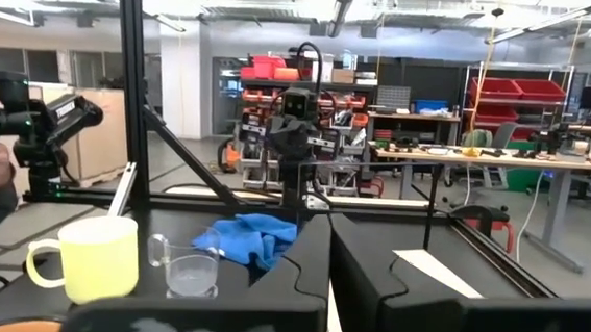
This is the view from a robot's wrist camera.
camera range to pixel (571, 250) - 8.7 ft.
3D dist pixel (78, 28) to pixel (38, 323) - 17.9 ft.
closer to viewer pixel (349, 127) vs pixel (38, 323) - Pixel (38, 323).
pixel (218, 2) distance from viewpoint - 15.7 ft.
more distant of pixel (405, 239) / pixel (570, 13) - Pixel (570, 13).
